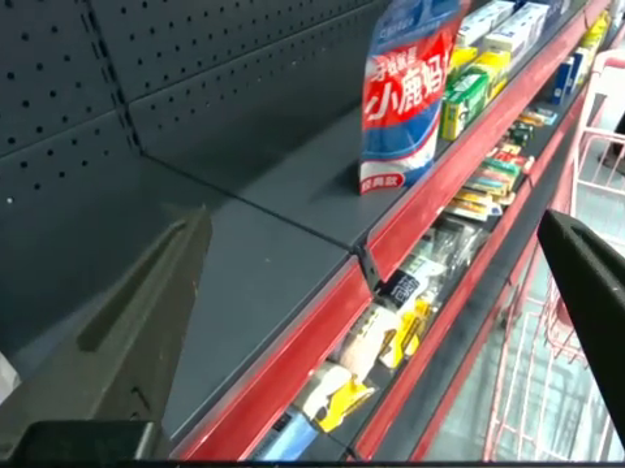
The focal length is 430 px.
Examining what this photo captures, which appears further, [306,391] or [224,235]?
[306,391]

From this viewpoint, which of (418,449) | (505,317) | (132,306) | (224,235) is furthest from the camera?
(505,317)

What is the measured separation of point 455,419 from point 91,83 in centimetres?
107.3

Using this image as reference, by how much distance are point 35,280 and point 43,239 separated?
55mm

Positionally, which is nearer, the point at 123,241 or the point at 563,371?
the point at 123,241

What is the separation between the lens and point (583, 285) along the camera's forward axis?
0.344 feet

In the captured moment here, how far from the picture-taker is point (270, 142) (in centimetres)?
49.6

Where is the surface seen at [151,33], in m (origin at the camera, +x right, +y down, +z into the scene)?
(-0.176, -0.222, 0.495)

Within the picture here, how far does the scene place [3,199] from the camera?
1.429ft

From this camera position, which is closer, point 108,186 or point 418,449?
point 108,186

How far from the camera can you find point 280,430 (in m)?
0.598

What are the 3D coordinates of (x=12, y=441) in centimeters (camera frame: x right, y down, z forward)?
(-4.6, 3.2, 7.0)

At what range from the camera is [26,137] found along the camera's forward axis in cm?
43.2

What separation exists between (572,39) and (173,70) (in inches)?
27.87

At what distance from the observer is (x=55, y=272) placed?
37.9 cm

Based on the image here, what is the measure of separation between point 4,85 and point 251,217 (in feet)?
0.816

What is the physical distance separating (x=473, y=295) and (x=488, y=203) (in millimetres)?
384

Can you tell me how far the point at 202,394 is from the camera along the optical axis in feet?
0.887

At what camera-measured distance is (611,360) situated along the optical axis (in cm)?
9.3

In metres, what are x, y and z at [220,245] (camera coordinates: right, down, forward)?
(-0.077, 0.010, 0.374)

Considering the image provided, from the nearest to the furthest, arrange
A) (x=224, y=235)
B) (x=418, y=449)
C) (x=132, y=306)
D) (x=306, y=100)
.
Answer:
(x=132, y=306), (x=224, y=235), (x=306, y=100), (x=418, y=449)

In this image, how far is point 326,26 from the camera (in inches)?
27.79

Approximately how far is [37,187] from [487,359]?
1.164 metres
